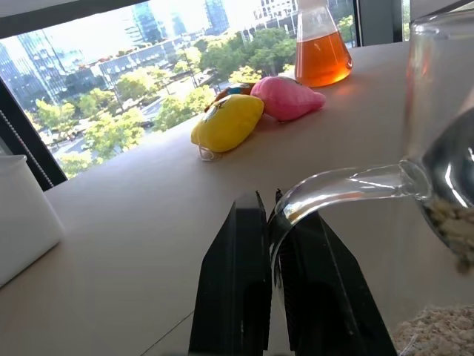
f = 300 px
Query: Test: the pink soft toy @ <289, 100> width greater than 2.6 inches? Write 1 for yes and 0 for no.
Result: 0
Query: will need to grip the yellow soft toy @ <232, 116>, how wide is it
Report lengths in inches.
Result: approx. 2.2 inches
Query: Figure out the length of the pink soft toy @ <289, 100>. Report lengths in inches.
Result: approx. 3.1 inches
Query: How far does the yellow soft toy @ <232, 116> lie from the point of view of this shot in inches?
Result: approx. 14.1 inches
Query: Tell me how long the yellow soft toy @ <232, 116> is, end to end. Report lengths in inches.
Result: approx. 3.2 inches
